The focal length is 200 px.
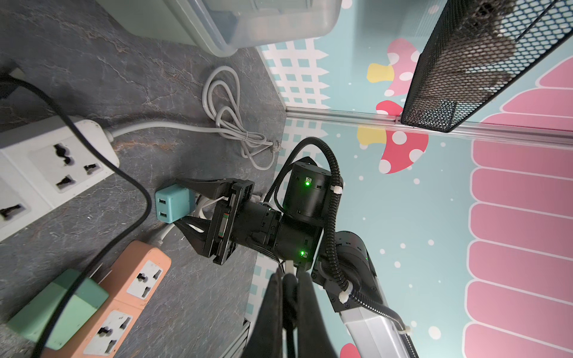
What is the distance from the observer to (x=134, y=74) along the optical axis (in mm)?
219

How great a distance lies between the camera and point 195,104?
1.024ft

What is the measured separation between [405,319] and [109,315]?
704mm

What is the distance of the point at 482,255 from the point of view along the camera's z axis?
1.897 feet

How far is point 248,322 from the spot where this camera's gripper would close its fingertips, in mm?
740

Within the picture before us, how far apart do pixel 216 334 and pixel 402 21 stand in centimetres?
75.6

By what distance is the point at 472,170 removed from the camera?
2.075 ft

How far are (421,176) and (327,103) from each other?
391 mm

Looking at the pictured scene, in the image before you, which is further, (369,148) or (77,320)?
(369,148)

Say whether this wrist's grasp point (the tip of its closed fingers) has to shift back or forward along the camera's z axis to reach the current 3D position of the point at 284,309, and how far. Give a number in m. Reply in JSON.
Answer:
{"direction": "back", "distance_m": 0.017}

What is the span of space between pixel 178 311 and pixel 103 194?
0.793 ft

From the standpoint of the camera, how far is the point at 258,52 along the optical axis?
493 mm

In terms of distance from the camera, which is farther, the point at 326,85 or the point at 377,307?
the point at 326,85

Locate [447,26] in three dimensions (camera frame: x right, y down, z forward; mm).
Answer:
(185, -161, 233)

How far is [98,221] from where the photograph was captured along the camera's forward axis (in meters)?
0.207

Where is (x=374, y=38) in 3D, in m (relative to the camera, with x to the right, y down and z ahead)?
(0.187, -0.277, 0.437)

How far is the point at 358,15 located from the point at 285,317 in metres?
0.494

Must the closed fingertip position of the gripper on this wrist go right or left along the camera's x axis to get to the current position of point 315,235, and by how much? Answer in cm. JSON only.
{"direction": "right", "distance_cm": 3.2}

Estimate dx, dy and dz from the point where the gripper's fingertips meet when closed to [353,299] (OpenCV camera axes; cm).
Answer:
(6.6, 7.0, 11.0)

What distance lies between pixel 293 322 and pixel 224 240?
20.0cm

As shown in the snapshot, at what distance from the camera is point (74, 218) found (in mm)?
186

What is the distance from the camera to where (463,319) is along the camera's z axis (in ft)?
1.831

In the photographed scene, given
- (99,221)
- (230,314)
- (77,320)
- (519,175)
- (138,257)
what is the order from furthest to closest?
(519,175), (230,314), (138,257), (99,221), (77,320)

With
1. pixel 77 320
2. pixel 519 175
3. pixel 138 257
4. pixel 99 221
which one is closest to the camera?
pixel 77 320

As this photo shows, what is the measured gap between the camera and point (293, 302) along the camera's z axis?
0.079 m

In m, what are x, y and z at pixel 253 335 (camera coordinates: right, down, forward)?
(-0.011, 0.047, 0.063)

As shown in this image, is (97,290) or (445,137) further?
(445,137)
